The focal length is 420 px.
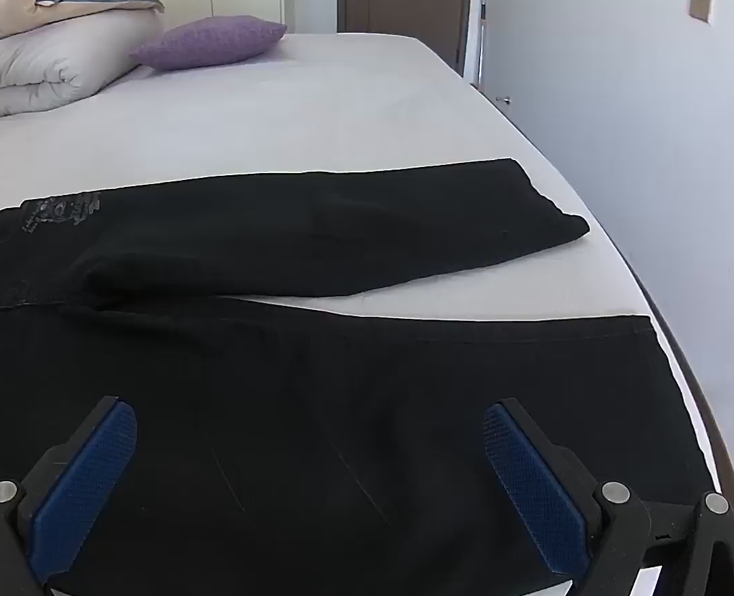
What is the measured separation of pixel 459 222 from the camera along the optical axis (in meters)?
0.489

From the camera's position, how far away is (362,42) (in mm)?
1392

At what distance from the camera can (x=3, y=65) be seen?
0.743 metres

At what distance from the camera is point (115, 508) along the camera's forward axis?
0.226m

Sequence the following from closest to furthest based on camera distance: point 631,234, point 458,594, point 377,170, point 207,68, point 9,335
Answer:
point 458,594, point 9,335, point 377,170, point 207,68, point 631,234

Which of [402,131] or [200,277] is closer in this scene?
[200,277]

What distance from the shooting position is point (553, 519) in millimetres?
79

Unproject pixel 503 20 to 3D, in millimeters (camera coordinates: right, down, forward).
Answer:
(1042, -1948, 2417)

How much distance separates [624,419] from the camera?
0.311 m

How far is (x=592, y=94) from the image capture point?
68.73 inches

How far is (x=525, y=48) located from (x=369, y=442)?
2808mm

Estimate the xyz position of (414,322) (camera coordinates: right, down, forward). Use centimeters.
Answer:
(4.3, 2.2, 37.6)

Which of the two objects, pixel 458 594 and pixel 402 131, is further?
pixel 402 131

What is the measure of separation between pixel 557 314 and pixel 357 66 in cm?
96.1

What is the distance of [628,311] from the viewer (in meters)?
0.406

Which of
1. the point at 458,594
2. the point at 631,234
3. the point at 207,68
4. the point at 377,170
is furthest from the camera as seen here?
the point at 631,234

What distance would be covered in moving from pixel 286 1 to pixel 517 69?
156.7 centimetres

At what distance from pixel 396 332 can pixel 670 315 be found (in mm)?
1672

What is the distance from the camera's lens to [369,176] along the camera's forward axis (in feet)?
1.841

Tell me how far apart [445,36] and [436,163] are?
2.893 meters

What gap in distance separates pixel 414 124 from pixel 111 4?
1105 mm

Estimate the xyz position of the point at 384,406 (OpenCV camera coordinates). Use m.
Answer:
(0.014, 0.083, 0.317)

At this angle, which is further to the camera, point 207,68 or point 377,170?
point 207,68
